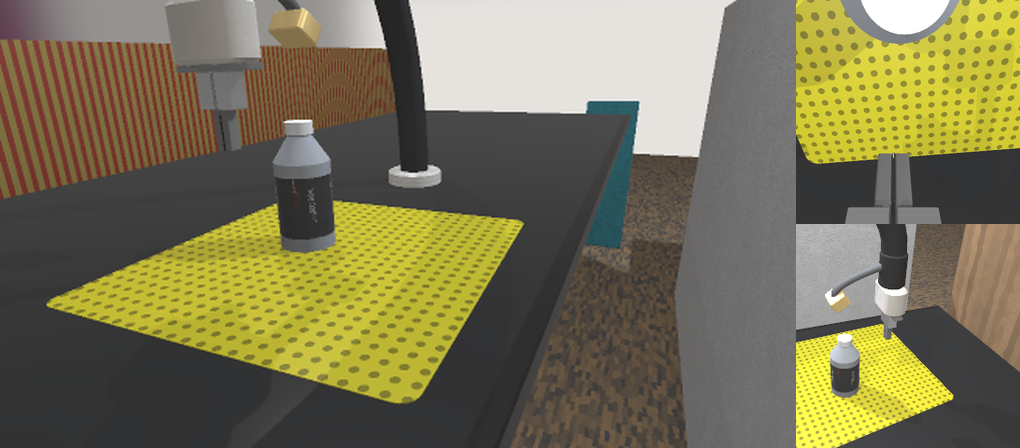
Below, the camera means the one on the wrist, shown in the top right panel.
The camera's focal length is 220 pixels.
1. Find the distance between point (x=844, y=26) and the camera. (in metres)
Estimated at 0.205 m.
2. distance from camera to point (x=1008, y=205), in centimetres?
It's 38.5 cm away.
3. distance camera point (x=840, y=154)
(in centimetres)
About 29.5 cm from the camera.
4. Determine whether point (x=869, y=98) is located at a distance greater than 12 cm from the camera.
yes
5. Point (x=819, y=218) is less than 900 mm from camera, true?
yes
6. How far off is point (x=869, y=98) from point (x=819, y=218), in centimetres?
Roughly 26.0 cm.
